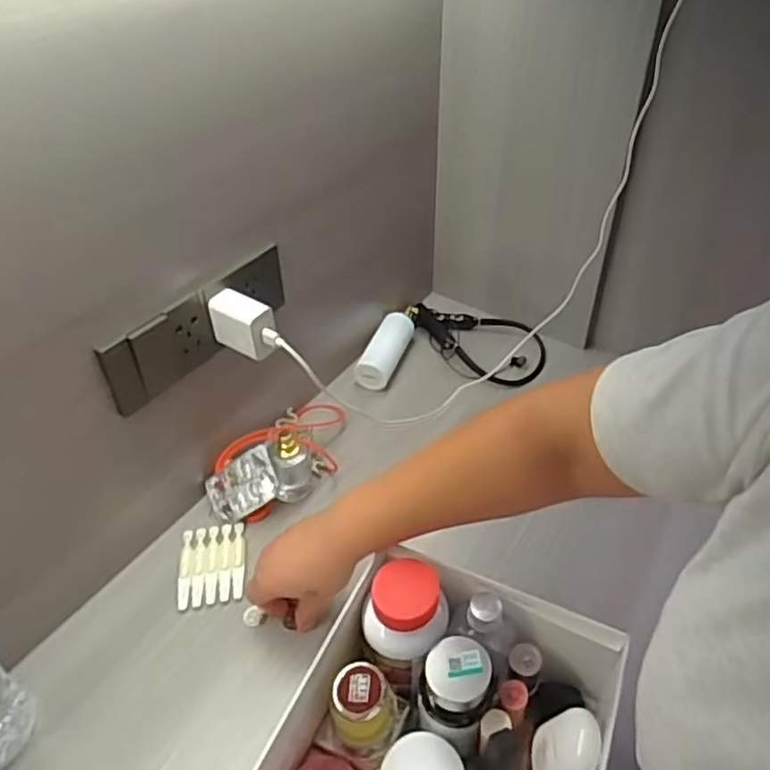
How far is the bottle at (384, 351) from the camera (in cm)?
85.9
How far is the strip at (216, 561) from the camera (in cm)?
62.1
